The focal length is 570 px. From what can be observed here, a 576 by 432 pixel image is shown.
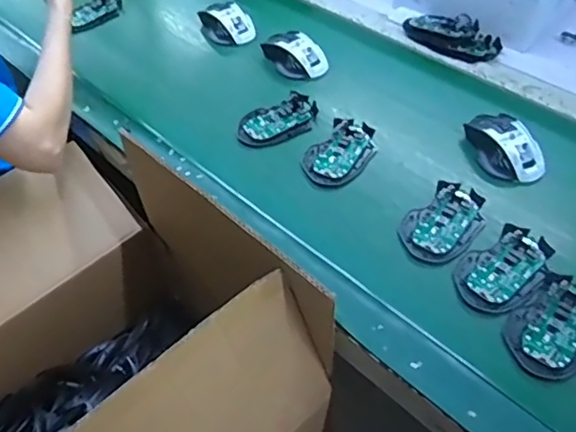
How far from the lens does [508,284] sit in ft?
1.928

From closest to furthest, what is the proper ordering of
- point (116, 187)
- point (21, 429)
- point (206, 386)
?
point (206, 386)
point (21, 429)
point (116, 187)

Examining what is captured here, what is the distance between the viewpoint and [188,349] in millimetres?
512

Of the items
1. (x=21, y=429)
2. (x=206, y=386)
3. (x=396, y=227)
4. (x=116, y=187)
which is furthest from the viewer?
(x=116, y=187)

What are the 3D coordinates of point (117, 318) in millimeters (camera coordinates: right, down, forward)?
(-264, 159, 885)

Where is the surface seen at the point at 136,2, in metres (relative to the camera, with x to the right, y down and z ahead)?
(-0.293, -0.413, 1.100)

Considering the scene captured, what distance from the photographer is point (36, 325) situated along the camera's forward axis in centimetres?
82.5

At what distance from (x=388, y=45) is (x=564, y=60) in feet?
0.846

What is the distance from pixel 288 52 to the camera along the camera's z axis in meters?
0.850

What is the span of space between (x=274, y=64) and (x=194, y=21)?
20.1cm

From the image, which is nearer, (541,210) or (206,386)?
(206,386)

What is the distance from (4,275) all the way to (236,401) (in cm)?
40.5

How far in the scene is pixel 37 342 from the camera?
2.713 feet

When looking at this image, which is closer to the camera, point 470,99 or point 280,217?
point 280,217

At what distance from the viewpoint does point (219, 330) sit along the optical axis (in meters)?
0.524

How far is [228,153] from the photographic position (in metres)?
0.750

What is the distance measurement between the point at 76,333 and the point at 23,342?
7.4 cm

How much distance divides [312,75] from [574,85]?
1.202ft

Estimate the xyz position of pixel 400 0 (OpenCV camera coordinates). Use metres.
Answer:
(0.186, -0.356, 0.950)

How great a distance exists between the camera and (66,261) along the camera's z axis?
2.579 feet

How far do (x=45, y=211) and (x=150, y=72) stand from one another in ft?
0.903

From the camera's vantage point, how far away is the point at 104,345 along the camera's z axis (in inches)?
33.22

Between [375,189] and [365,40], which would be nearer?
[375,189]
